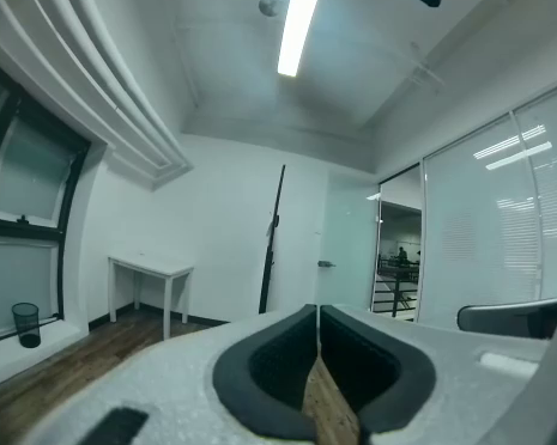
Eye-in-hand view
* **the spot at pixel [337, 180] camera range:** 252.1 centimeters.
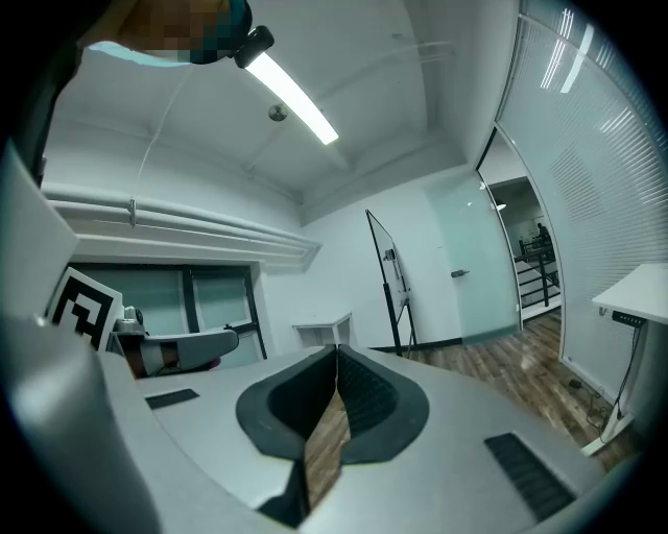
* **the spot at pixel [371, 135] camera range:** 217.7 centimeters.
